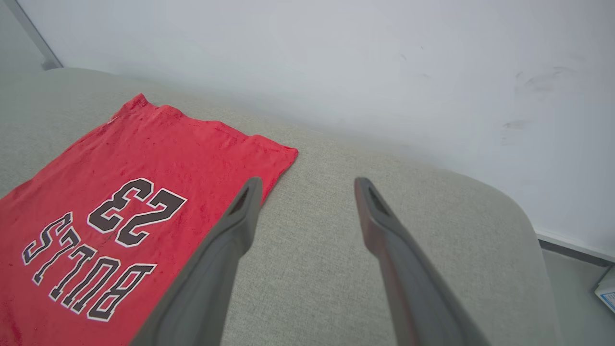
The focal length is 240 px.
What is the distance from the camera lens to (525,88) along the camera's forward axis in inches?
15.95

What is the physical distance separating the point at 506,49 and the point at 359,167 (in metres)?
0.320

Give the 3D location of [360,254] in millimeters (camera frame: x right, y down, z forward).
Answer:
(65, 102, 284)

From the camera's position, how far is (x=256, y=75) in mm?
586

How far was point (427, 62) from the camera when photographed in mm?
435

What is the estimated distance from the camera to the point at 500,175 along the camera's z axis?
0.547 m

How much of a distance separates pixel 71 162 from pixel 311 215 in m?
0.375

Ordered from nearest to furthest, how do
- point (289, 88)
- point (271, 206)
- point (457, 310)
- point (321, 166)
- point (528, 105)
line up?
1. point (457, 310)
2. point (271, 206)
3. point (321, 166)
4. point (528, 105)
5. point (289, 88)

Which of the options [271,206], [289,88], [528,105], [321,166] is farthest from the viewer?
[289,88]

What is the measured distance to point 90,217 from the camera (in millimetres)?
289

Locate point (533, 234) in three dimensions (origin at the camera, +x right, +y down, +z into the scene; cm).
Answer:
(33.9, 9.5, 33.5)

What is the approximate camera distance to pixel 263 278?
259 millimetres

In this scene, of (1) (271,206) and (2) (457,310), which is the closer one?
(2) (457,310)

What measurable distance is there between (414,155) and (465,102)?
6.69 inches

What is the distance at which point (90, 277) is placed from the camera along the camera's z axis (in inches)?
9.71

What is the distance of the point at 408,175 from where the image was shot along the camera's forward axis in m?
0.379

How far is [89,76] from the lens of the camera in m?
0.531

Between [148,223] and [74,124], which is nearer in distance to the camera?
[148,223]

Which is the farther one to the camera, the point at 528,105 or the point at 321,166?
the point at 528,105

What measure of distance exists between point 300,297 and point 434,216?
0.709 ft

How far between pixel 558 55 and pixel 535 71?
0.120 ft

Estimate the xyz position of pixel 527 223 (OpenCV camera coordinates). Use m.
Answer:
(0.341, 0.081, 0.348)

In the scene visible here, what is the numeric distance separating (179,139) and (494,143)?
62.9cm
